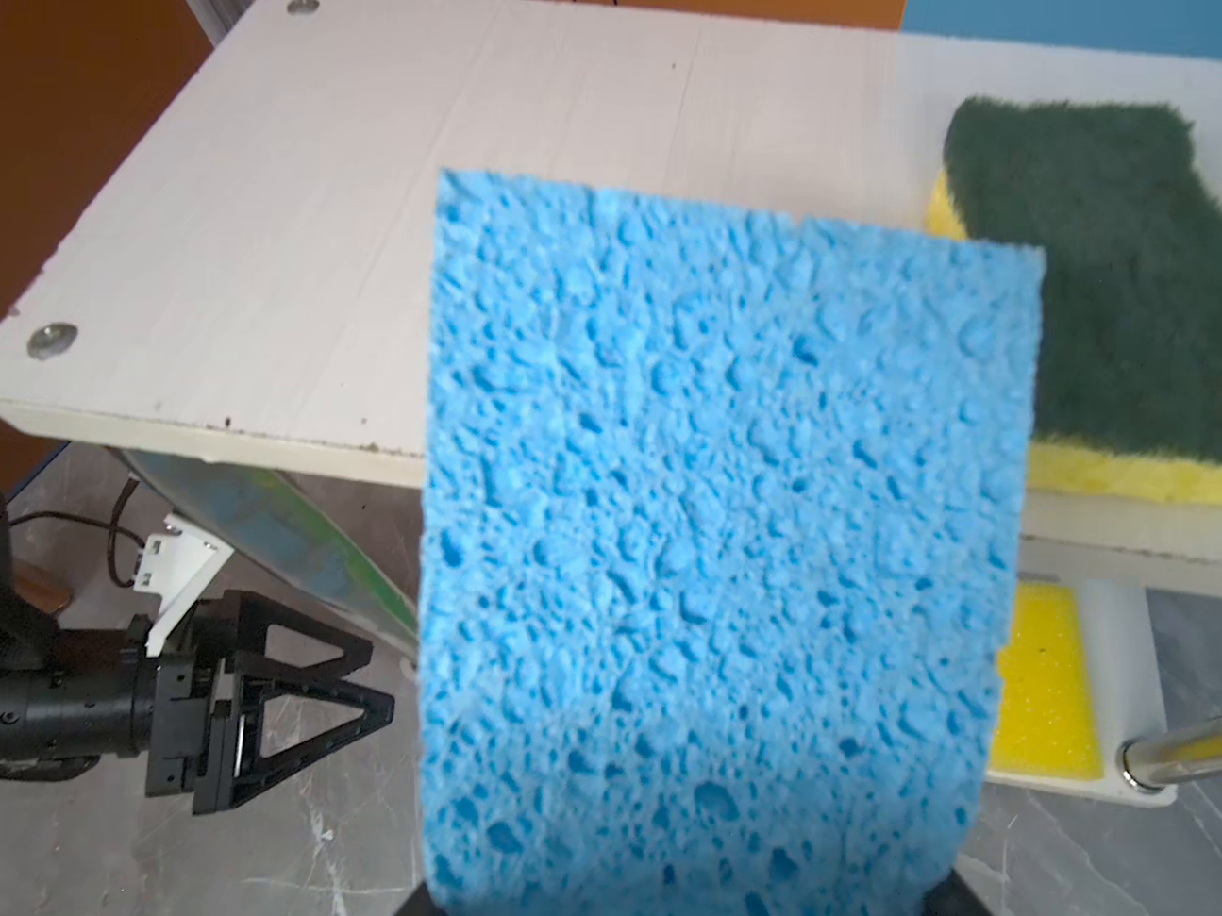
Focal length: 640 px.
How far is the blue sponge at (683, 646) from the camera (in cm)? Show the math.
True span ≈ 7.1 cm
Edges: (423, 631), (994, 664)
Apparent span = √((994 − 423)² + (664 − 631)²) = 572 px
Distance = focal length × true span ÷ apparent span = 640 × 7.1 ÷ 572 = 7.9 cm
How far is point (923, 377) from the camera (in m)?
0.077
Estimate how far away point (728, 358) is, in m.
0.076
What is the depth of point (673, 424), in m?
0.076
